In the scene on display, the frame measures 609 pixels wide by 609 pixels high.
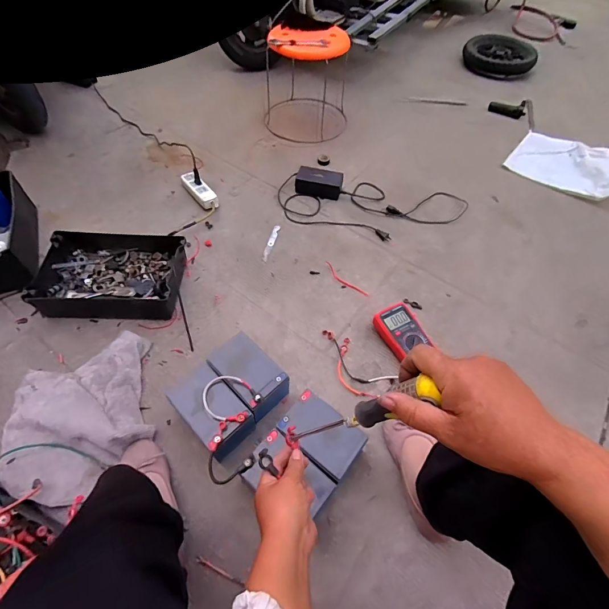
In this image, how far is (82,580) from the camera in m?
0.282

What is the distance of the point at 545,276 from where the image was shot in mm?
957

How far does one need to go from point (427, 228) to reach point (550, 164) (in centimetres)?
66.6

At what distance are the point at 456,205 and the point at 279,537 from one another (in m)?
1.104

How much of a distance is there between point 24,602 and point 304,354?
0.628 metres

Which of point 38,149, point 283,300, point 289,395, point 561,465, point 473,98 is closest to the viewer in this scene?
point 561,465

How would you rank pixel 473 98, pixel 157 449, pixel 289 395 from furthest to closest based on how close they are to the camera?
pixel 473 98
pixel 289 395
pixel 157 449

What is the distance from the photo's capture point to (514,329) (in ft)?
2.928

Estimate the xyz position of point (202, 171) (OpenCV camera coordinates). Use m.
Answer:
(-0.354, -0.460, 1.216)

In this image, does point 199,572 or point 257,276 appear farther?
point 257,276

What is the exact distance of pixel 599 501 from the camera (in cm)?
22.8

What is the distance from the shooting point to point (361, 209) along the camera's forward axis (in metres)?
1.142

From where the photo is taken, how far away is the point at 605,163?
121.1cm

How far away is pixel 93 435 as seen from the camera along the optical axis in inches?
26.01

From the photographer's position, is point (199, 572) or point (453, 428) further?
point (199, 572)

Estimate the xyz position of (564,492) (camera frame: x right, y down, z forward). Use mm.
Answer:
(176, 127, 237)

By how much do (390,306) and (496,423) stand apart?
61.6cm

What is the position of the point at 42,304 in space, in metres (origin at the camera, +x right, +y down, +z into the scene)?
(-0.645, 0.001, 0.865)

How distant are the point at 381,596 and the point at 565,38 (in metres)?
2.857

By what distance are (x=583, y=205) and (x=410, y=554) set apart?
1182mm

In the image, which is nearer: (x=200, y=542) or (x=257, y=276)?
(x=200, y=542)

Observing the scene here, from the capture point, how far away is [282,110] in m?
1.357

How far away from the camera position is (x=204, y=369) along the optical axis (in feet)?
2.338
